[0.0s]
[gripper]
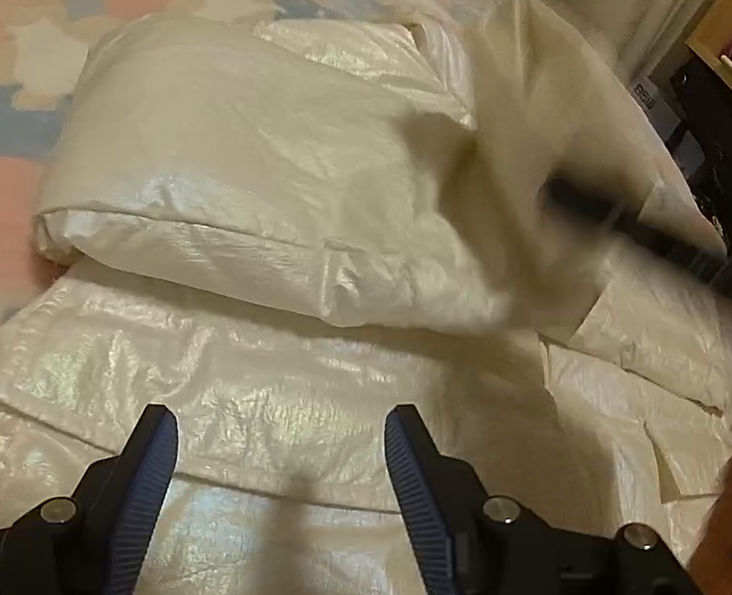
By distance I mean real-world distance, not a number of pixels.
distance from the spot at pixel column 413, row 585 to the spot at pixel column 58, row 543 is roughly 6.7in
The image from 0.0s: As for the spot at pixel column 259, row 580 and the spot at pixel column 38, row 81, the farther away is the spot at pixel column 38, row 81.
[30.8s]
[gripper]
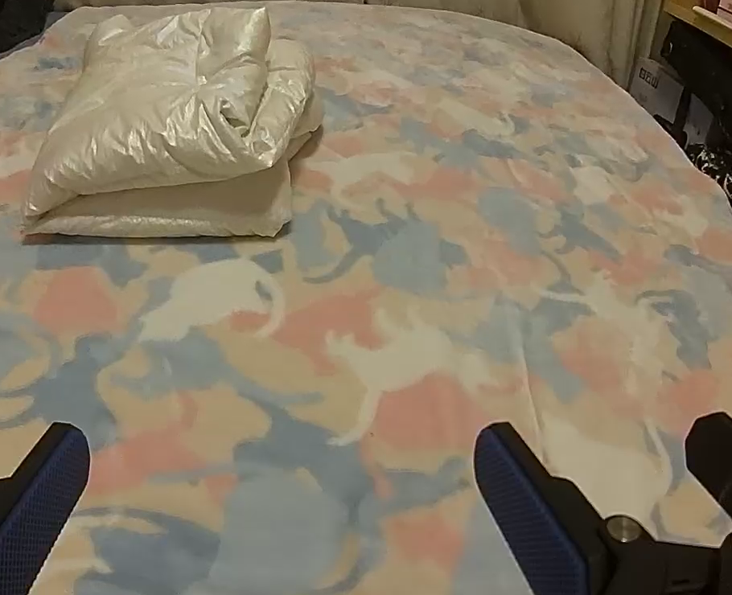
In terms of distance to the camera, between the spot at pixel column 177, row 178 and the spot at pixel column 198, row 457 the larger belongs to the spot at pixel column 177, row 178.
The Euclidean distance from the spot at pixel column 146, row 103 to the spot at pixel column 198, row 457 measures 15.0in.
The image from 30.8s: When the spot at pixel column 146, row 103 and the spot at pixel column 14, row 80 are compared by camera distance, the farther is the spot at pixel column 14, row 80.
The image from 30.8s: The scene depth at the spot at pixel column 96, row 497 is 12.4in.
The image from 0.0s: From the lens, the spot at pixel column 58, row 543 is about 2.4in away.
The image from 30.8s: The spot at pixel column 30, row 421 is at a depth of 14.0in.
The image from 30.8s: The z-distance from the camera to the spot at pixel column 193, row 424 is 14.9in.
